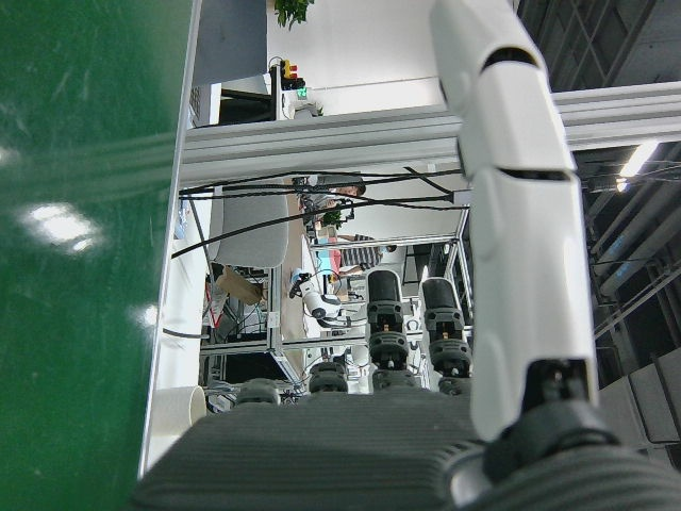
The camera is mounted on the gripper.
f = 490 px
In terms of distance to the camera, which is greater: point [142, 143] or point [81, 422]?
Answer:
point [142, 143]
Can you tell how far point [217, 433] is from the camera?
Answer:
~9.6 centimetres
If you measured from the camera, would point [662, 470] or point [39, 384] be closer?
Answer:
point [662, 470]
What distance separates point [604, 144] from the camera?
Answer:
~52.9 centimetres
